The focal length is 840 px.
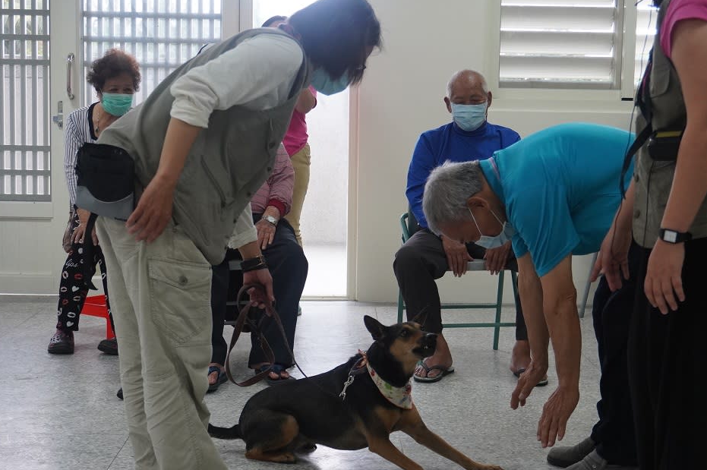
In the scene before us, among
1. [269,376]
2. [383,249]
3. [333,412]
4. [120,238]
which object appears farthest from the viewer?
[383,249]

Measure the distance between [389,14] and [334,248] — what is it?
241 cm

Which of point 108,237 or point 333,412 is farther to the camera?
point 333,412

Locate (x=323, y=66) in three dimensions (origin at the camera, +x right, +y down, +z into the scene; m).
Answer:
(-0.07, -0.40, 1.99)

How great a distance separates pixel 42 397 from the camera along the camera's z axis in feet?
10.8

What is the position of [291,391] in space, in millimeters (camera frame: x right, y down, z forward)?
(-184, 470, 2520)

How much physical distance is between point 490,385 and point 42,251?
3248 mm

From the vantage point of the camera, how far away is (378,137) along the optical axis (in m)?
5.22

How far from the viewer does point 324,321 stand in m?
4.79

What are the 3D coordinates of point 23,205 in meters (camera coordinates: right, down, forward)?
(-2.08, -0.19, 5.37)

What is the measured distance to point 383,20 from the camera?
518cm

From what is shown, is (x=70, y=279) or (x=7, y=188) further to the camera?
(x=7, y=188)

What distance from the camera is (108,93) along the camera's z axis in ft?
12.9

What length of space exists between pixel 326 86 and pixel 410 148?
10.6 ft

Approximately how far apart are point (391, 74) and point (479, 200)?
3165 mm

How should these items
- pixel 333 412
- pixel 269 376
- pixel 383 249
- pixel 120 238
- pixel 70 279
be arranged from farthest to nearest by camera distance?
pixel 383 249 > pixel 70 279 > pixel 269 376 > pixel 333 412 > pixel 120 238

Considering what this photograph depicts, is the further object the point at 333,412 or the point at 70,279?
the point at 70,279

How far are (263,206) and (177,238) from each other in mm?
2000

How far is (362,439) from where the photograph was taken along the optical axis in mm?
2422

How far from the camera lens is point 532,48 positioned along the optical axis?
17.2 feet

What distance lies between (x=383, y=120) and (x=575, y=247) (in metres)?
3.18

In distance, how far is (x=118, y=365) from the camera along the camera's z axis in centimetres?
388

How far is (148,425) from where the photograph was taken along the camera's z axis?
6.50ft
